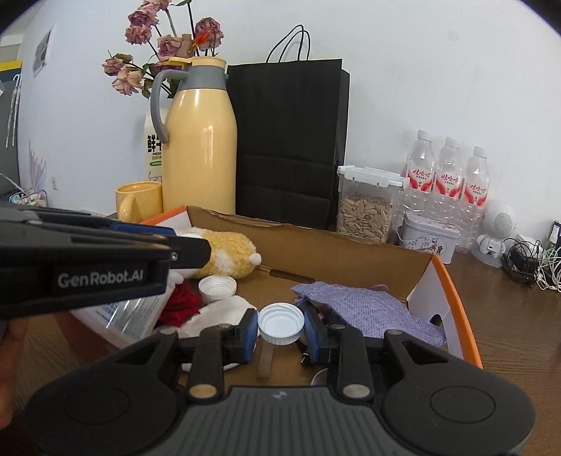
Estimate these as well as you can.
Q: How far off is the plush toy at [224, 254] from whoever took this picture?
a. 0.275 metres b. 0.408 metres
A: a
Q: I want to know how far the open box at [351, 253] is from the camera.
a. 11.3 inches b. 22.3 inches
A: a
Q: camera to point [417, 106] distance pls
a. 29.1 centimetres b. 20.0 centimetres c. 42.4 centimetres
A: c
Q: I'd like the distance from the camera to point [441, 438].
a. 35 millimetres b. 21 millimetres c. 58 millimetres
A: a
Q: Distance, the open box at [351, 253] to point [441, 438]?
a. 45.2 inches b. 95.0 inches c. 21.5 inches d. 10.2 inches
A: d
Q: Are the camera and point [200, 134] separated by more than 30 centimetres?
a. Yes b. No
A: a
